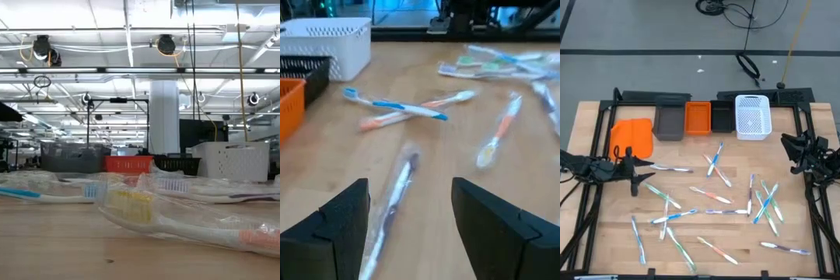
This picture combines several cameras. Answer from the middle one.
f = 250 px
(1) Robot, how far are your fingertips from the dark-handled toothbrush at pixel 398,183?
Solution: 15.0 centimetres
